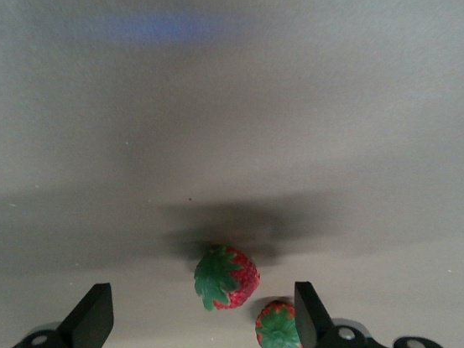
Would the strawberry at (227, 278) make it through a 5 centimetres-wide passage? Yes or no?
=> yes
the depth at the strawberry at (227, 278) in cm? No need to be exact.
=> around 16 centimetres
